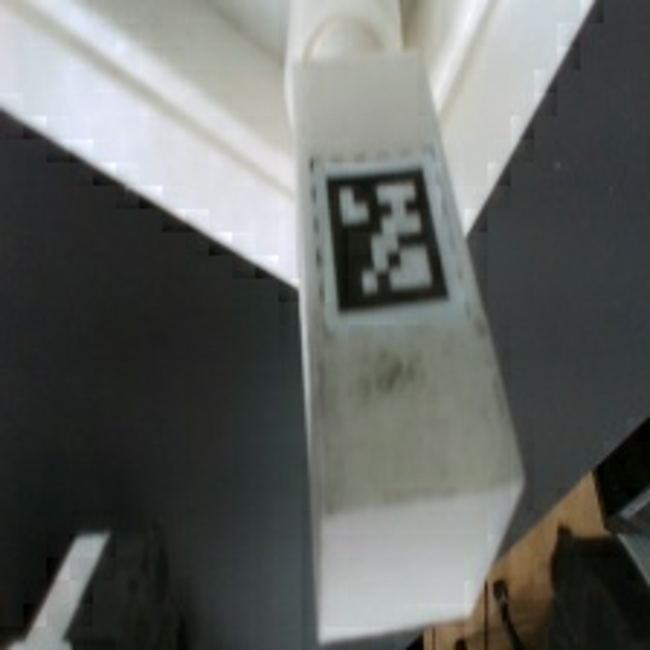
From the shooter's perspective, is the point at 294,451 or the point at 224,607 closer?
the point at 294,451

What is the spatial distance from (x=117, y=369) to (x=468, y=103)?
0.614 ft

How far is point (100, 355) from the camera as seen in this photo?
0.752 feet

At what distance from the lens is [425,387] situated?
0.073m

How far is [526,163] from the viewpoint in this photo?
170 mm

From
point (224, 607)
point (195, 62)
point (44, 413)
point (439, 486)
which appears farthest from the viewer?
point (224, 607)

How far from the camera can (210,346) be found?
223mm

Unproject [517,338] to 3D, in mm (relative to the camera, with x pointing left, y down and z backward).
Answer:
(-87, 5, -212)

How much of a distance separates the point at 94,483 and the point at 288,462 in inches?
4.87

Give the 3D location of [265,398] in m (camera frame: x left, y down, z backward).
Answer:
(0.034, 0.023, -0.240)

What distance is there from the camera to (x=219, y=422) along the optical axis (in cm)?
25.1

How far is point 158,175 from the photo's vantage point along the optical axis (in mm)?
144

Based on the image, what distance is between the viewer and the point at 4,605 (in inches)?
14.74

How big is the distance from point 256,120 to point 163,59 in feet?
0.090

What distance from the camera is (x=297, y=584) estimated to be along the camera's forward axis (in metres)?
0.338

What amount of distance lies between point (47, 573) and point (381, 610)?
0.350 meters

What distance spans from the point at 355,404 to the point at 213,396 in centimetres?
18.1

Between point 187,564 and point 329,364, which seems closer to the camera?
point 329,364

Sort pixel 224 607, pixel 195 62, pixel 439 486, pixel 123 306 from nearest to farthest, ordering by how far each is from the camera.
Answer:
pixel 439 486 → pixel 195 62 → pixel 123 306 → pixel 224 607

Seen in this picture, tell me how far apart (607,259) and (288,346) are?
140mm

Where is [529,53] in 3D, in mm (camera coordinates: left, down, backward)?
(-52, -39, -120)

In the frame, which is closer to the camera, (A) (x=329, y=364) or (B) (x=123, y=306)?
(A) (x=329, y=364)

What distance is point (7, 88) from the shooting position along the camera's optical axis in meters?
0.133
